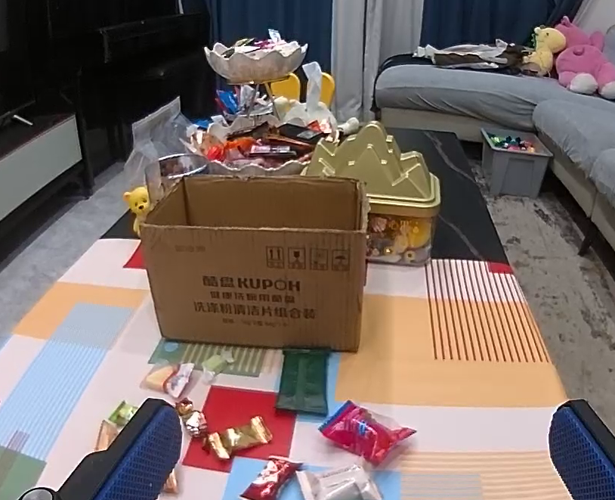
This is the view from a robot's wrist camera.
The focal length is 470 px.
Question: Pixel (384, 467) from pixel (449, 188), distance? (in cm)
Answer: 66.9 cm

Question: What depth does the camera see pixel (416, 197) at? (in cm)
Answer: 62.0 cm

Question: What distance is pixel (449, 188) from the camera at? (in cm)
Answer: 92.1 cm

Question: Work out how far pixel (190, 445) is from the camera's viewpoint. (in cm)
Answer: 40.6 cm

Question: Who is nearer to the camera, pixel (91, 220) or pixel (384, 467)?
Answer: pixel (384, 467)

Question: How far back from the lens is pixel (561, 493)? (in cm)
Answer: 32.9 cm

